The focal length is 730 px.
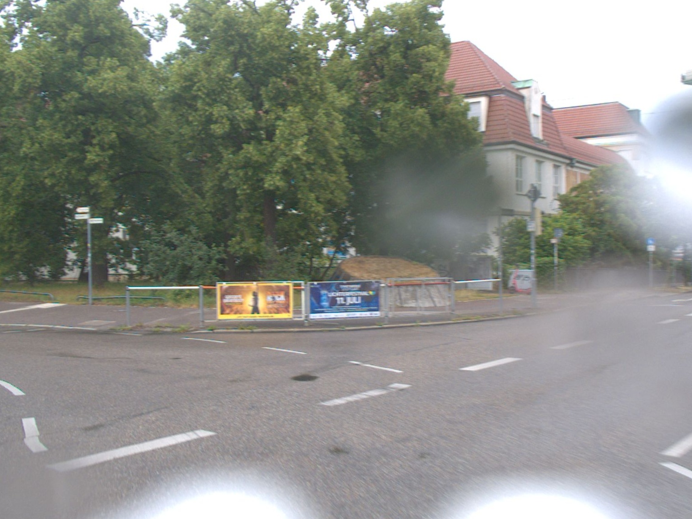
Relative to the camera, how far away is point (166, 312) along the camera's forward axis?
2077 centimetres

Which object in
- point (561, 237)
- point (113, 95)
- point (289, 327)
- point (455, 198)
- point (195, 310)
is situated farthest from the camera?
point (561, 237)

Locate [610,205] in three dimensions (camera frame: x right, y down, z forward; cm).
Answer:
(1817, -355, 4991)

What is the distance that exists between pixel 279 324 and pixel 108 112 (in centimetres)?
1282

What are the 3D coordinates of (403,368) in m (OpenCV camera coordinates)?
(0.80, 1.44, 10.16)

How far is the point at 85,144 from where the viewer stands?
86.0 feet

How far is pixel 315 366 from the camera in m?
10.6

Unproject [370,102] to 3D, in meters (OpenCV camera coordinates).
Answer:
(1.05, -6.35, 31.06)

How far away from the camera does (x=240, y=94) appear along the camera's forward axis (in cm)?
2295

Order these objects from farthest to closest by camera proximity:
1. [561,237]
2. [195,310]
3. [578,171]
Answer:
[578,171] > [561,237] > [195,310]

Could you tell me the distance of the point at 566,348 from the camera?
39.6 feet

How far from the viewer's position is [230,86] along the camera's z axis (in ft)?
75.9

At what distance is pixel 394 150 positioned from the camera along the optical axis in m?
30.7

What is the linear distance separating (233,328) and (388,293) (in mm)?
6870

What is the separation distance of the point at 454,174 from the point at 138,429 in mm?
24958

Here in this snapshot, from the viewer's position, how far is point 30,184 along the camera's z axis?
26500 mm

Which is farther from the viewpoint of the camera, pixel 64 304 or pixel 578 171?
pixel 578 171

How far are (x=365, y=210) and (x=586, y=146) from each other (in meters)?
41.0

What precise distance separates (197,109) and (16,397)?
16.0m

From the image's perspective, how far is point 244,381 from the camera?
955cm

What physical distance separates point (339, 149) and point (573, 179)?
3754cm

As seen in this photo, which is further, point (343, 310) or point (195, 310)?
point (195, 310)

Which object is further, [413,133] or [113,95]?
[413,133]
